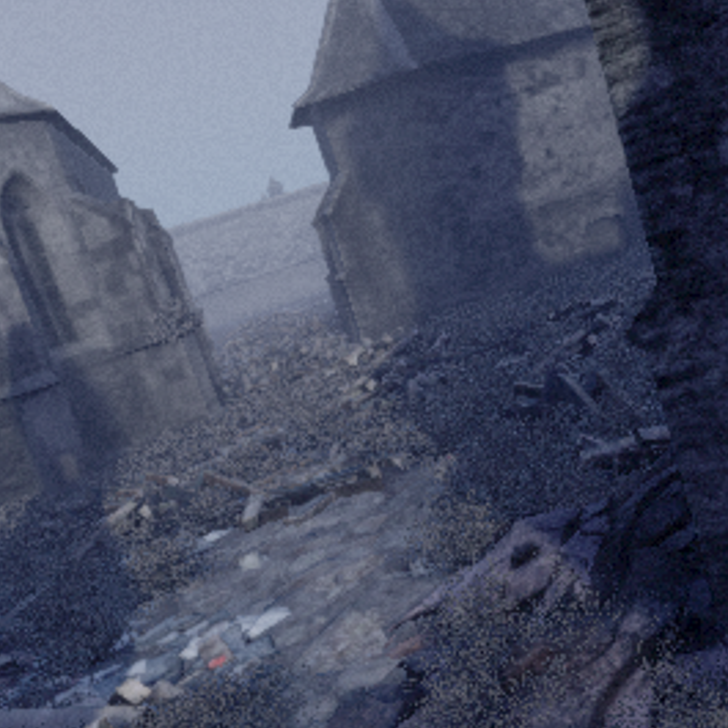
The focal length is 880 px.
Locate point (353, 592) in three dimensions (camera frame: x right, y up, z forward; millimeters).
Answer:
(-20, -2038, 8442)

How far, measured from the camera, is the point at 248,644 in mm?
8392

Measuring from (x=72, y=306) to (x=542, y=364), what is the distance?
10978mm

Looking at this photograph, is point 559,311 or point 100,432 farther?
point 100,432

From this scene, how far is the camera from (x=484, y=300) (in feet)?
81.2

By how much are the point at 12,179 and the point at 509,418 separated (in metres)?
12.6

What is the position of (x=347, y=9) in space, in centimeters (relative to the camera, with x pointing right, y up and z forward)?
(-41, 1056, 2578)

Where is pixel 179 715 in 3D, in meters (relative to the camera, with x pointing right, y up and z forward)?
(-1.16, -2.34, 6.63)

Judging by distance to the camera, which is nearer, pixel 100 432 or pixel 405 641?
pixel 405 641

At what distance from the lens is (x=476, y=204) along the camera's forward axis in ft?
80.3

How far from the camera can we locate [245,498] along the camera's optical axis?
1325 centimetres

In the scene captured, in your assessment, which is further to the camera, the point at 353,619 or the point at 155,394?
the point at 155,394

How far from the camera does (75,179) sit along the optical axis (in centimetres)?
2127

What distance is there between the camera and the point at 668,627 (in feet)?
15.9

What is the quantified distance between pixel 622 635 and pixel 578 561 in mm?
1311

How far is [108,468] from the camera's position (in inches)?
717

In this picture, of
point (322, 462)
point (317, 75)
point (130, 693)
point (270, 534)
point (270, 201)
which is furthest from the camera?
point (270, 201)

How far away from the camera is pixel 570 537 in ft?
21.6

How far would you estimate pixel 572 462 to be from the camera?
8515 mm

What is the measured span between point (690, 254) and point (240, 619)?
6.15 metres

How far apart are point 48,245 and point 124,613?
11.9 m

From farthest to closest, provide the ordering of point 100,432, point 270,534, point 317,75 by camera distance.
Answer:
point 317,75 > point 100,432 > point 270,534

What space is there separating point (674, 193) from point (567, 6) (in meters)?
22.9
